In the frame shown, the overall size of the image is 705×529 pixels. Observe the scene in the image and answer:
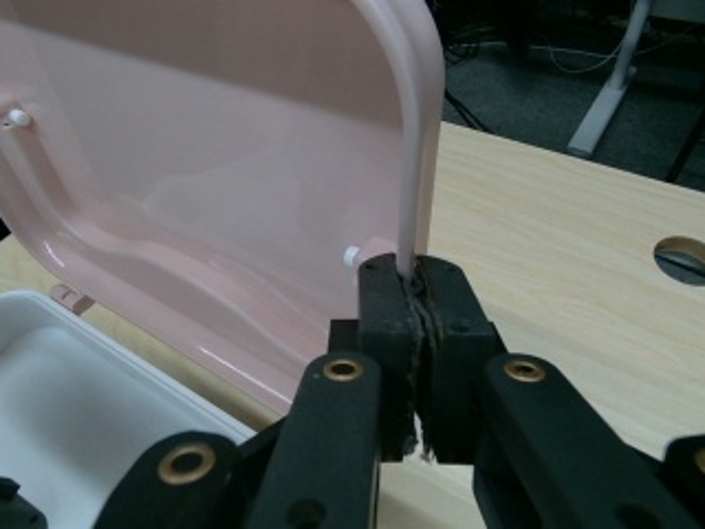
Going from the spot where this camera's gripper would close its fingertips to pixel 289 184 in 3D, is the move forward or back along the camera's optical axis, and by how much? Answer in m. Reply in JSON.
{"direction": "forward", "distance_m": 0.050}

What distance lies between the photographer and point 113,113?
0.611 ft

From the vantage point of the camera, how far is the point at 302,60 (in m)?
0.12

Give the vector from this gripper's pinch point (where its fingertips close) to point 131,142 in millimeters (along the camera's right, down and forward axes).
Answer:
(-99, -55, 79)

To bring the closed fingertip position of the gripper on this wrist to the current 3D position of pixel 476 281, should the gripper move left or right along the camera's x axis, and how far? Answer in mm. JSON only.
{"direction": "right", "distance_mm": 86}

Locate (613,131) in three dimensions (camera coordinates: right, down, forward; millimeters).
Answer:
(789, -403, 1418)

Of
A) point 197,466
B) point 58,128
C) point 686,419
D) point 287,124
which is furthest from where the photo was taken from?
point 686,419

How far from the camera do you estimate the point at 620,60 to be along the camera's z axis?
143.8 centimetres

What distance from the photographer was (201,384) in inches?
13.45

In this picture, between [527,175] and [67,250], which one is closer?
[67,250]

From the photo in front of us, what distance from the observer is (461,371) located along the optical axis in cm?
7.6

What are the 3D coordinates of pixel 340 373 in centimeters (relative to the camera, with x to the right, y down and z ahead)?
(-0.2, 1.7, 7.3)

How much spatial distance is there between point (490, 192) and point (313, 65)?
0.34m

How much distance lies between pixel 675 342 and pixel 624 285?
5.3 centimetres

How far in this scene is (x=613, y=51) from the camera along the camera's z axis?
164.5cm

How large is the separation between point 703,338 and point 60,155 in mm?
401

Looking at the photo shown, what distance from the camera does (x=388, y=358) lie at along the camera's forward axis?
3.08 inches

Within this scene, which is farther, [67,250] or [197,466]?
[67,250]

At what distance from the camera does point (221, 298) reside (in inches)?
8.06

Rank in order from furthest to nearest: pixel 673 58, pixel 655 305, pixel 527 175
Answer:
pixel 673 58
pixel 527 175
pixel 655 305

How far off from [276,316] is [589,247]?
29.2 cm

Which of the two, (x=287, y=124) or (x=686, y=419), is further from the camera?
(x=686, y=419)

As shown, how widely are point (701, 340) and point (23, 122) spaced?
0.41 meters

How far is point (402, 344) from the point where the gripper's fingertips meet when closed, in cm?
3.5

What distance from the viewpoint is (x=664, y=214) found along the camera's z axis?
0.40m

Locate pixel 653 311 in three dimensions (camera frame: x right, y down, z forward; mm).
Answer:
(218, 34, 340)

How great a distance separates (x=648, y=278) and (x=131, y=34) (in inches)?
14.52
